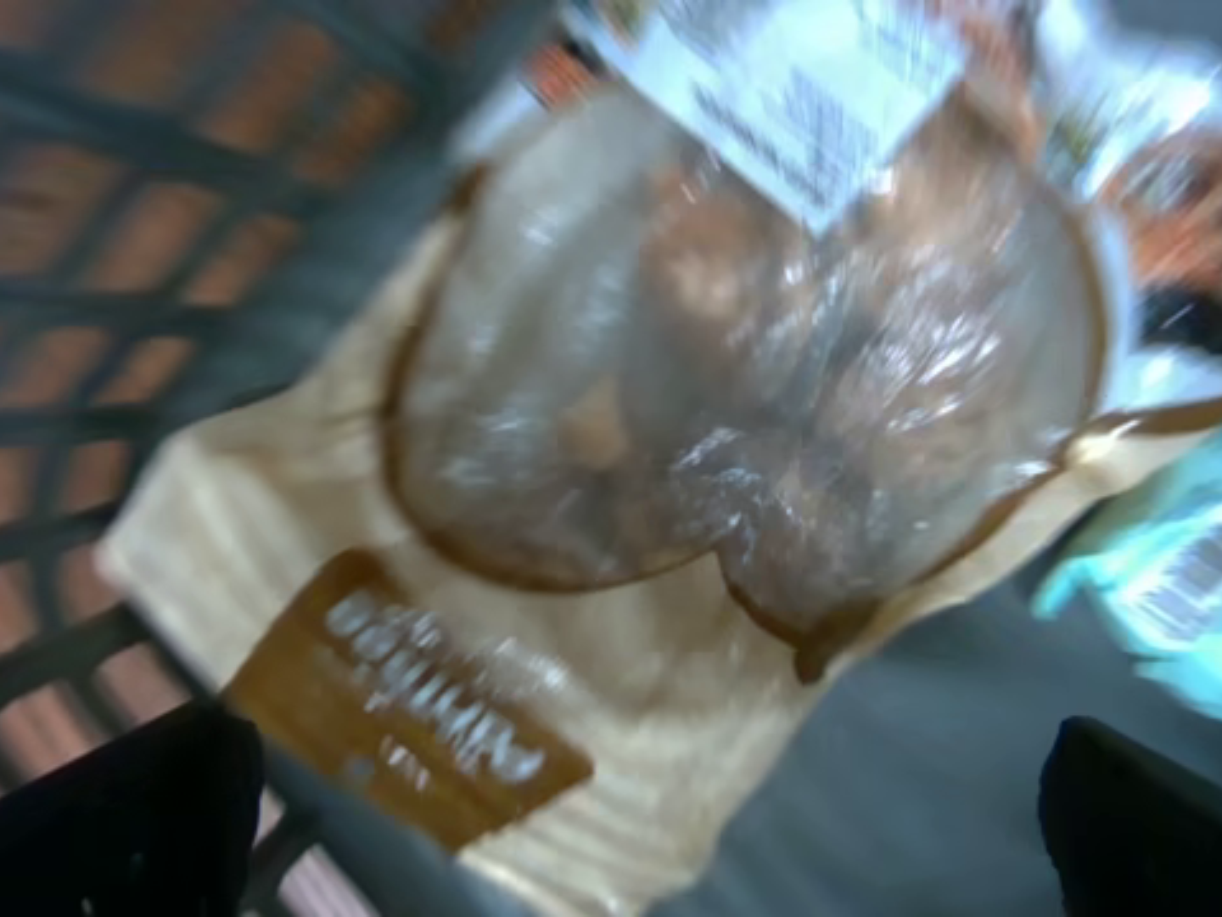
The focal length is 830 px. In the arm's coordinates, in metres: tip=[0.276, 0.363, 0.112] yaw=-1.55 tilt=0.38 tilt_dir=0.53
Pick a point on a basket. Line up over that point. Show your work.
Basket: pixel (138, 177)
Where the gripper would land: (697, 601)
Offset right in the image ≈ -0.091 m
Offset up in the image ≈ 0.073 m
Image right, in the arm's axes = (cos(yaw), sin(yaw)) = (cos(-1.55), sin(-1.55)) = (0.021, -1.000)
Image up, in the arm's axes = (-sin(yaw), cos(yaw)) = (1.000, 0.021)
Move = offset right × image right + offset up × image up = -0.091 × (0.021, -1.000) + 0.073 × (1.000, 0.021) = (0.071, 0.093) m
Goal = tip + move = (0.276, 0.363) + (0.071, 0.093) = (0.347, 0.456) m
Distance to move = √(0.071² + 0.093²) = 0.117 m
Lined up before the move (within 0.02 m)? 0.117 ≥ 0.02, so no
